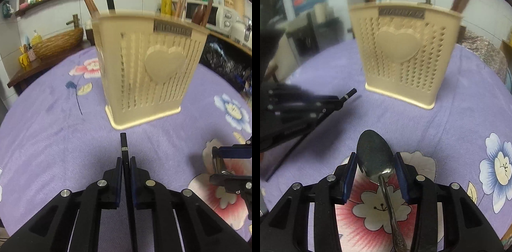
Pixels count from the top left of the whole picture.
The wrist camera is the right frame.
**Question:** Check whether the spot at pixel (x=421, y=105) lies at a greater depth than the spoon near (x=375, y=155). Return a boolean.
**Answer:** True

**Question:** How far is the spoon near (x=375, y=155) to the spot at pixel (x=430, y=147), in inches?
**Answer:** 3.3 inches

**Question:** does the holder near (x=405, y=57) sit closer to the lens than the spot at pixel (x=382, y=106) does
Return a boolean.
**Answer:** True

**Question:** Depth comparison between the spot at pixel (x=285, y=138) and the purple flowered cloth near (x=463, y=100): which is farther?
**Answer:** The purple flowered cloth near (x=463, y=100)

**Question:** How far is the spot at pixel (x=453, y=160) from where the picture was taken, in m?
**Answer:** 0.145 metres

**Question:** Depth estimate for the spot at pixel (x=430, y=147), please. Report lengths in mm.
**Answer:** 157 millimetres

